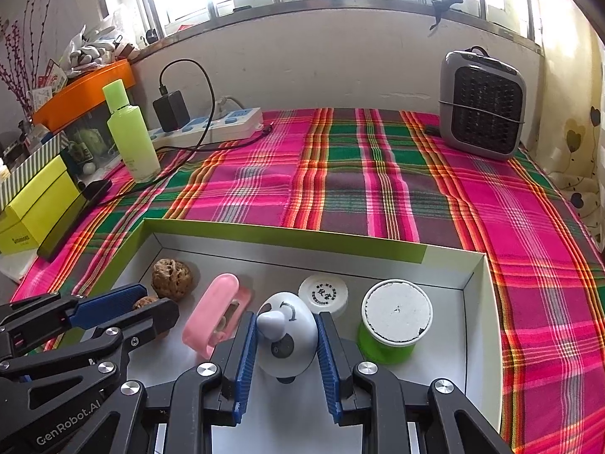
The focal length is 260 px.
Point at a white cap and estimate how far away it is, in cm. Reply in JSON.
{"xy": [323, 295], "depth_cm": 13.2}
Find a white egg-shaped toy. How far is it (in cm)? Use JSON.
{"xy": [286, 339], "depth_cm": 11.1}
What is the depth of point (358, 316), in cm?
13.9
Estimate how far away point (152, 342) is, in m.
0.149
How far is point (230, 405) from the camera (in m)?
0.068
